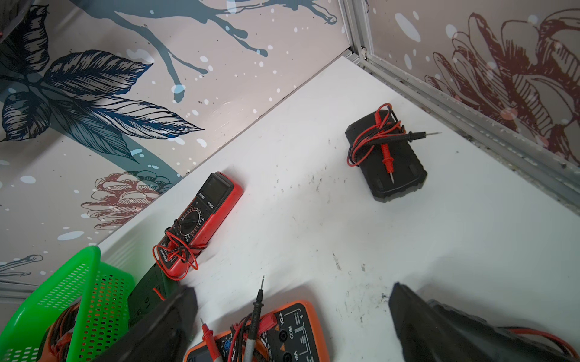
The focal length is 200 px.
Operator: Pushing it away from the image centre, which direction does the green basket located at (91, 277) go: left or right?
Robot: left
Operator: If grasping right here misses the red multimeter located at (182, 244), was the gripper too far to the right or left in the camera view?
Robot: right
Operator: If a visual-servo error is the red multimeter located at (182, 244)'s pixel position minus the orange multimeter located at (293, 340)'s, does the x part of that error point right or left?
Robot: left
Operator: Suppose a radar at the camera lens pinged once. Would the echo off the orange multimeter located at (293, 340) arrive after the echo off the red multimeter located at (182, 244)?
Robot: no
